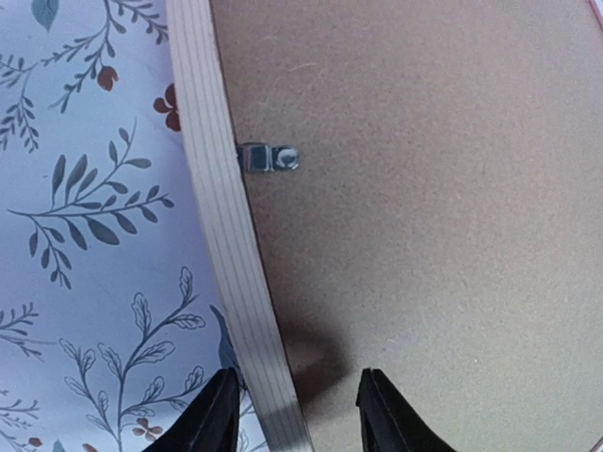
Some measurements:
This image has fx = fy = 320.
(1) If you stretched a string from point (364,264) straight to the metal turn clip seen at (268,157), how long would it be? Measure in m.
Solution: 0.049
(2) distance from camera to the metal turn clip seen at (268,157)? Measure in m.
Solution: 0.100
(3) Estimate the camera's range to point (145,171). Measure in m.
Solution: 0.100
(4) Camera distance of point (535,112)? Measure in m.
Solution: 0.129
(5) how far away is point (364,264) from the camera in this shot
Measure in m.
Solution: 0.110
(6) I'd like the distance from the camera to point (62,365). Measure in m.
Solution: 0.092
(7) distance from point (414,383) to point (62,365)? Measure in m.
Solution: 0.141
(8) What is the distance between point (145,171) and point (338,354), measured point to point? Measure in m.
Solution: 0.094
